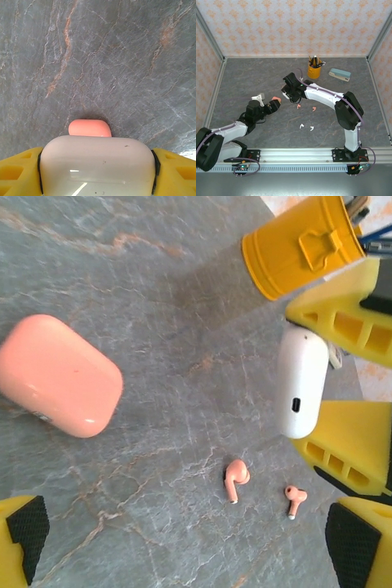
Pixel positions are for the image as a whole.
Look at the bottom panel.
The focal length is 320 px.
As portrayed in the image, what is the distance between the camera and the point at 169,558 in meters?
0.188

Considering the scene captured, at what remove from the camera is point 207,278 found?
31.1 cm

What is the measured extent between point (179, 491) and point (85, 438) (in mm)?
75

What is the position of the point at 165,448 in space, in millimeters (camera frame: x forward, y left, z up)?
(209, 20, -37)

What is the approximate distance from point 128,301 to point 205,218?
0.601ft

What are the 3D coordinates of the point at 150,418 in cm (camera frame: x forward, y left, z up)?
(20.6, 2.9, -1.7)

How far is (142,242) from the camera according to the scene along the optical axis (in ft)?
0.808

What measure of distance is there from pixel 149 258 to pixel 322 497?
32.8cm

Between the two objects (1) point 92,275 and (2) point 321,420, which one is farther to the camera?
(1) point 92,275

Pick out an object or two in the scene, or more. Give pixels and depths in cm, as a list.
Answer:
- pink case [57,376]: 14.1 cm

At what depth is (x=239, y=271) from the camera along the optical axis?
37.3 centimetres

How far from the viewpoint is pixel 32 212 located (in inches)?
6.91

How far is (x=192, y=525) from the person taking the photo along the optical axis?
0.209 m

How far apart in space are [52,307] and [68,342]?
35mm

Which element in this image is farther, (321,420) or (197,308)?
(197,308)

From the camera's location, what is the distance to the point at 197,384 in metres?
0.253

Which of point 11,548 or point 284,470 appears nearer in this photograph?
point 11,548

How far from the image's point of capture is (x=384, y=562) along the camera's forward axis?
6.9 cm
